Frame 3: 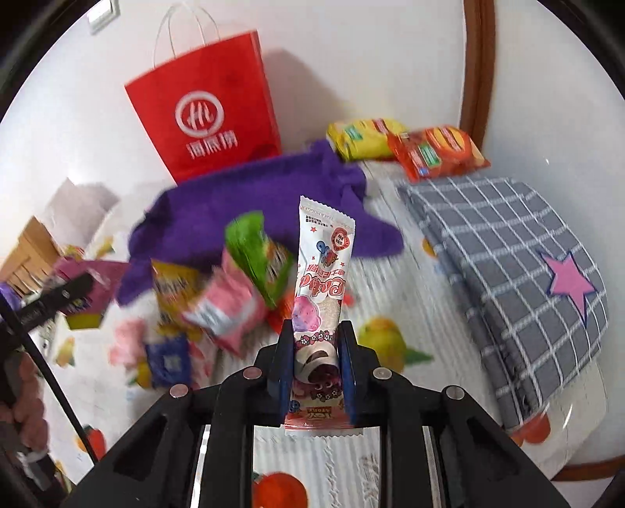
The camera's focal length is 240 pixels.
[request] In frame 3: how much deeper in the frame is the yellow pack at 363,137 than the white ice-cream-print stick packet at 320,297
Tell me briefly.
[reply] My estimate is 27.5 cm.
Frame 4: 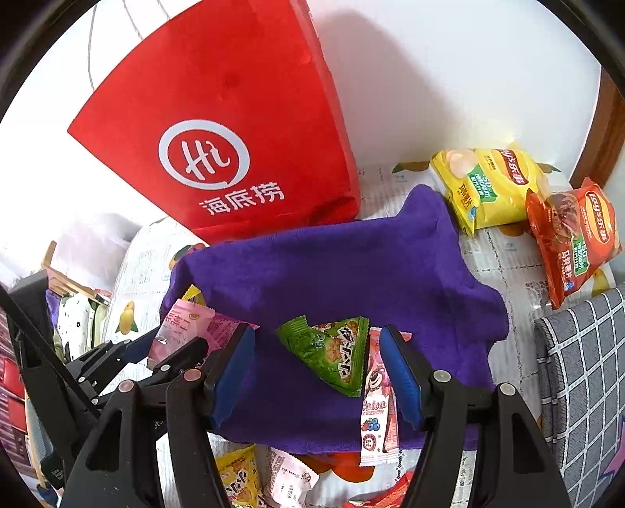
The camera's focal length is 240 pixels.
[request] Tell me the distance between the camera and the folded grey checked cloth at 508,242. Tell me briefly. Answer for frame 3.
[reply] Roughly 22.7 cm.
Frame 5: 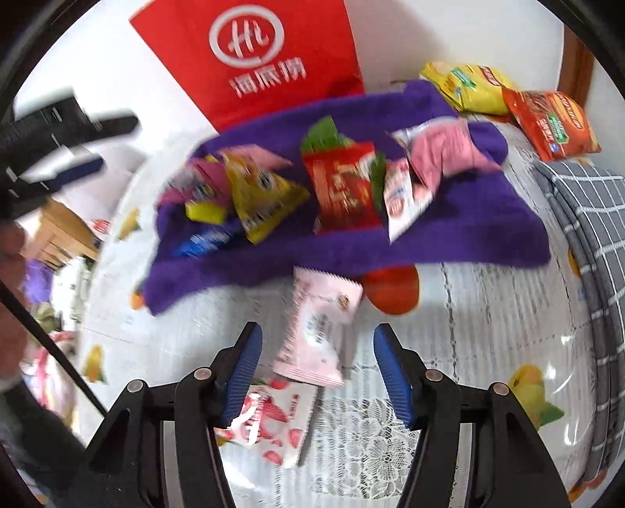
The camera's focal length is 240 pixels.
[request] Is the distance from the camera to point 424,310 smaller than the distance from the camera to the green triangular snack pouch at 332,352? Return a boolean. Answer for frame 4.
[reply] False
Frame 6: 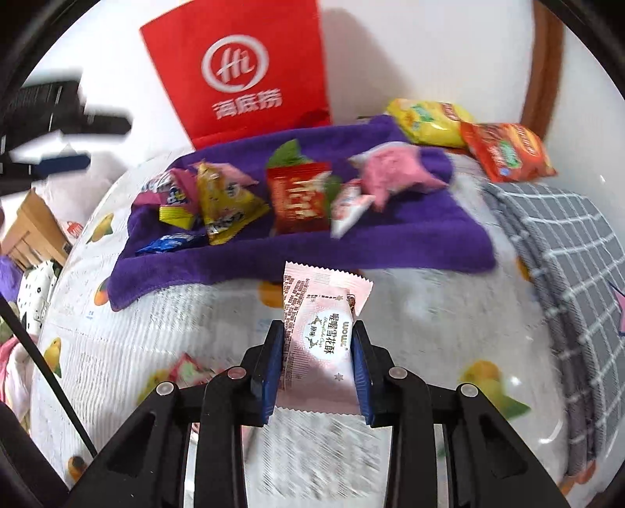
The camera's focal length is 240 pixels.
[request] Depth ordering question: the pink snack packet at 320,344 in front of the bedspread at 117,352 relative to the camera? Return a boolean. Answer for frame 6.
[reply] True
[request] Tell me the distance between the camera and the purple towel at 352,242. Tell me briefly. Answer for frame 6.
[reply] Its depth is about 17.4 cm.
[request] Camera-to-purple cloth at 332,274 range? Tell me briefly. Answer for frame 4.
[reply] About 25.3 cm from the camera.
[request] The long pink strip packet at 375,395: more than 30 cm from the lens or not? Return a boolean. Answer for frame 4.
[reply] False
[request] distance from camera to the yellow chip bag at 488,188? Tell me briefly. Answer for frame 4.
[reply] The depth is 19.8 cm.
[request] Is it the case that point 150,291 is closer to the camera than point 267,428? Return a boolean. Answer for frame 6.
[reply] False
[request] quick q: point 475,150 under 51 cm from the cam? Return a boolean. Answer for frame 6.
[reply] True
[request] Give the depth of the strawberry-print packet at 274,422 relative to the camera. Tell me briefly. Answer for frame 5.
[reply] Close to 13.8 cm.
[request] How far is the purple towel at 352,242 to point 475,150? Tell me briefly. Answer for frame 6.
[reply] About 26.3 cm.
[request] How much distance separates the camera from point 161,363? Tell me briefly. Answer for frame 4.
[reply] It's 13.3 cm away.
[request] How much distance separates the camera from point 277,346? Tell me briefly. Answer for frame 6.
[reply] Roughly 9.3 cm.
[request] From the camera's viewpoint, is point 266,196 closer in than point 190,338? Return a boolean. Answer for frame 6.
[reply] False
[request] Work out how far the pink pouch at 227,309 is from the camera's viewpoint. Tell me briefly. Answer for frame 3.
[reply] The pink pouch at 227,309 sits about 18.0 cm away.
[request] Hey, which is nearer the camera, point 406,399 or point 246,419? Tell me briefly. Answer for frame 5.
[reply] I'd say point 406,399.
